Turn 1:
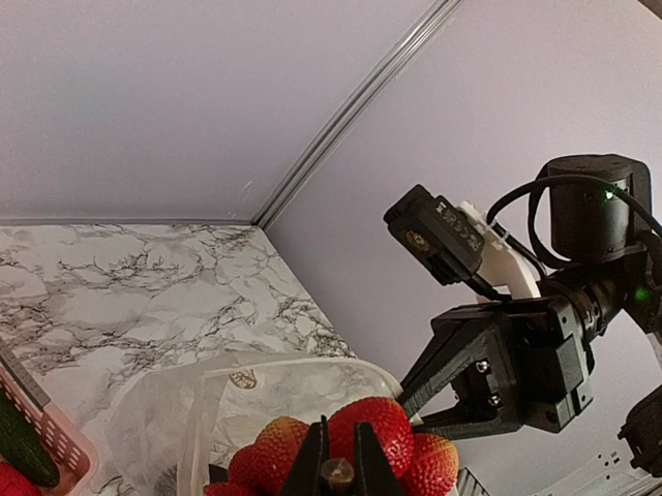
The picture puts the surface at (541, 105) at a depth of 0.520 m.
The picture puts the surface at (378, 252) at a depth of 0.692 m.
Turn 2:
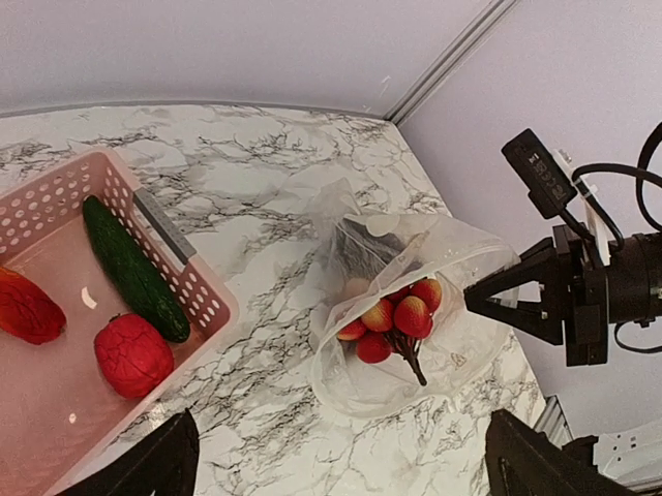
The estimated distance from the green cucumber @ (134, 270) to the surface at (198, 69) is 0.330 m.
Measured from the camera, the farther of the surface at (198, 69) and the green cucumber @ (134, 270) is the surface at (198, 69).
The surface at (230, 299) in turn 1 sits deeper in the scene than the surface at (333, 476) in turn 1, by 0.489 m.
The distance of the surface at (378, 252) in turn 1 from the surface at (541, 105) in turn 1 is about 0.428 m.
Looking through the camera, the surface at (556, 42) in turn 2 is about 0.480 m away.
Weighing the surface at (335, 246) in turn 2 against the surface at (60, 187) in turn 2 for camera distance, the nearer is the surface at (60, 187) in turn 2.
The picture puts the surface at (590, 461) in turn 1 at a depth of 0.312 m.
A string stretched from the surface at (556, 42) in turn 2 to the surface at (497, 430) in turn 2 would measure 0.698 m.
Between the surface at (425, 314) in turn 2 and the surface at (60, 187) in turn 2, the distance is 0.372 m.
